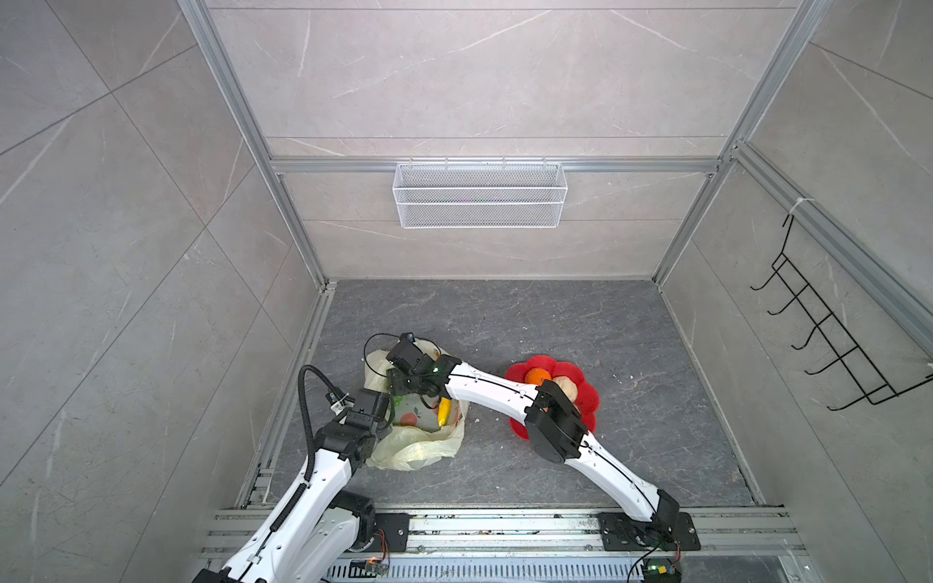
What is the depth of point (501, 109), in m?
0.833
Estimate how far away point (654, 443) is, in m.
0.878
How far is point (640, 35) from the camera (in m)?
0.730
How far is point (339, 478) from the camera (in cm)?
53.4
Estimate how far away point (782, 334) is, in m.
0.796
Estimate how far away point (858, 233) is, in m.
0.633
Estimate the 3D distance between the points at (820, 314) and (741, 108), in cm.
51.0
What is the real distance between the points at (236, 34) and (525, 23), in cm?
59.3
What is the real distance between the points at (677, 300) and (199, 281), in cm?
132.4
